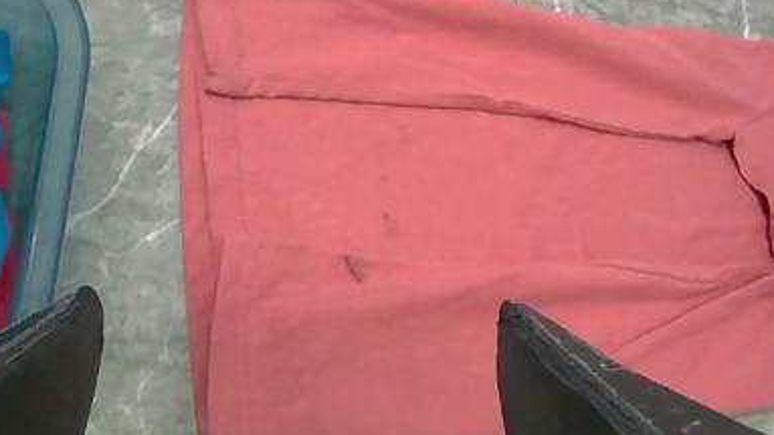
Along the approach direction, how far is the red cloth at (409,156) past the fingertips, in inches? Around 9.8 inches to go.
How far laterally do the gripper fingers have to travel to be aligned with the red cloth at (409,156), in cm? From here, 5.0 centimetres to the right.
